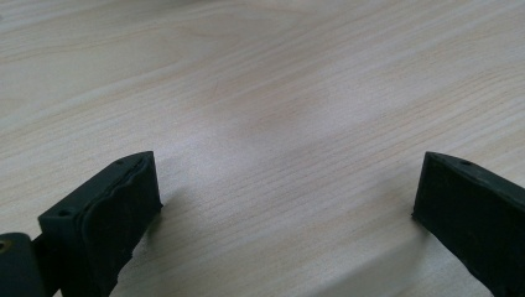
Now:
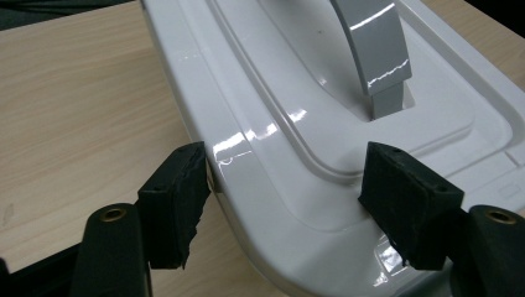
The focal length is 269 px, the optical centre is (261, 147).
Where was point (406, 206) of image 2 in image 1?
on the gripper
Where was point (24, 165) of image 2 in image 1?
out of view
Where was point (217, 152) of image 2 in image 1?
moved
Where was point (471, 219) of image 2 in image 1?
on the gripper
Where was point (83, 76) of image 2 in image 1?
out of view
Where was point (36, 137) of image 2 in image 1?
out of view
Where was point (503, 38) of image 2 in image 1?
out of view
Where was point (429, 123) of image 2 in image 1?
out of view
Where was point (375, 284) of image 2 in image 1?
out of view
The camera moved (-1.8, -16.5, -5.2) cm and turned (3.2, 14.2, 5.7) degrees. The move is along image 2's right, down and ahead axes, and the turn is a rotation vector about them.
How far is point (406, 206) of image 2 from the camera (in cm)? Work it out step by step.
Match in image 1: it moves with the camera, so can't triangulate
Estimated depth ≈ 7.6 cm
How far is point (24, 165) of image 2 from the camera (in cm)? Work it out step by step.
Match in image 1: out of view, so can't triangulate
Estimated depth ≈ 21.9 cm
